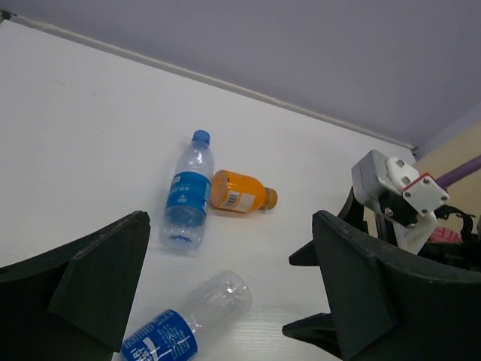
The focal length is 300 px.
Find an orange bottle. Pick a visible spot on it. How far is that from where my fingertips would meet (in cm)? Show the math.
Where the fingertips would meet: pixel (231, 216), depth ≈ 14.9 cm
Orange bottle: pixel (236, 192), depth ≈ 47.4 cm
Ahead = object depth − fingertip depth = 47.4 − 14.9 = 32.5 cm
Right of the fingertips ≈ -0.5 cm
Down from the fingertips ≈ -0.4 cm
Total distance = √(ahead² + right² + down²) = √(32.5² + (-0.5)² + (-0.4)²) = 32.5 cm
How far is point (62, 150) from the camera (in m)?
0.45
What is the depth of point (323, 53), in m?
0.70
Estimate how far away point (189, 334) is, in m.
0.33
